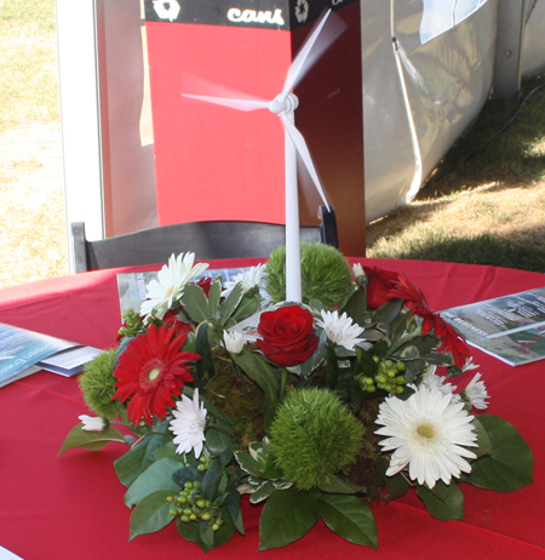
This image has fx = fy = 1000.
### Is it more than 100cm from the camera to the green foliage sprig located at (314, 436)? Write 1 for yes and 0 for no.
0

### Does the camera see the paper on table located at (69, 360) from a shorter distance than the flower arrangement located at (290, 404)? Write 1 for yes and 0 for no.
0

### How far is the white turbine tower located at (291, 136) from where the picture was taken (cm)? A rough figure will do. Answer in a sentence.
The camera sees the white turbine tower located at (291, 136) at a depth of 96cm.

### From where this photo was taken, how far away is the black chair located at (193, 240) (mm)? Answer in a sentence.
The black chair located at (193, 240) lies at roughly 1753mm from the camera.

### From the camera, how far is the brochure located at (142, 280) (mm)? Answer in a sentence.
From where the picture was taken, the brochure located at (142, 280) is about 1515mm away.

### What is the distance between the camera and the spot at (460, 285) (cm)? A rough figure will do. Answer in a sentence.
The distance from the camera to the spot at (460, 285) is 149cm.

